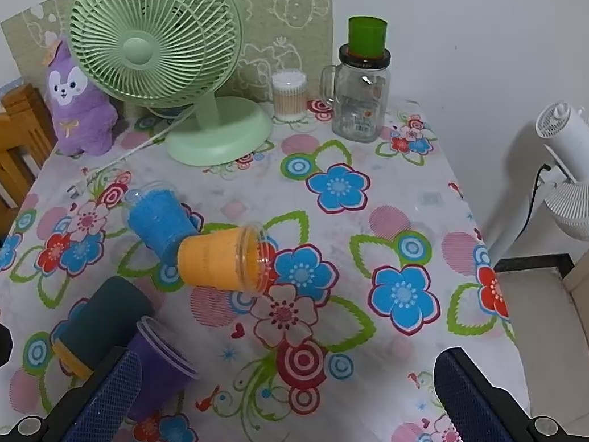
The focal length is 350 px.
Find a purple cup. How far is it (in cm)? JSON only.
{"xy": [165, 371], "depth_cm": 27.3}
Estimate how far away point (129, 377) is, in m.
0.100
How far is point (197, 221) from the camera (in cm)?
44.3
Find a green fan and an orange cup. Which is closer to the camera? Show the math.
Green fan: pixel (156, 23), depth ≈ 28.5 cm
Orange cup: pixel (222, 260), depth ≈ 33.7 cm
Depths: 28.5 < 33.7
Closer to the camera: green fan
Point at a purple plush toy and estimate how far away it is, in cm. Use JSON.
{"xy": [83, 113], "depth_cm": 48.6}
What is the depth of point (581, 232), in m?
0.512
